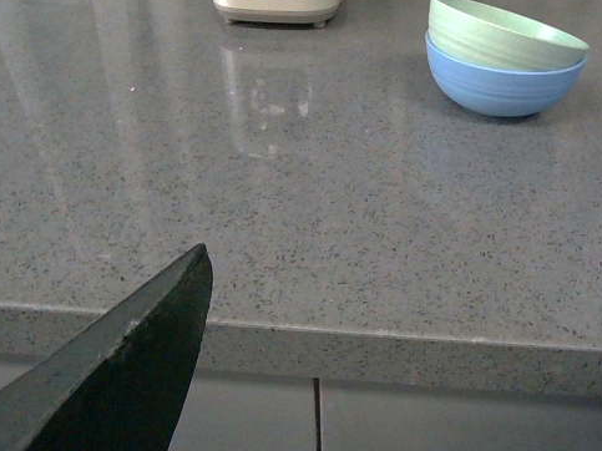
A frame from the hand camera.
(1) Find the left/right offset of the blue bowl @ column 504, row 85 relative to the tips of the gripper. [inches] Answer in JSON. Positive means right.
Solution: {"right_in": 3.7}
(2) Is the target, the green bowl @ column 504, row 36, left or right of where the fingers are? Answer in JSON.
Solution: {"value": "right"}
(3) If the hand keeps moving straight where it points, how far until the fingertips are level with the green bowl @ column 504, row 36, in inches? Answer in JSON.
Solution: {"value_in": 11.2}
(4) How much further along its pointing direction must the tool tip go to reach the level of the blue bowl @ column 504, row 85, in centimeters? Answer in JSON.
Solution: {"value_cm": 27.6}
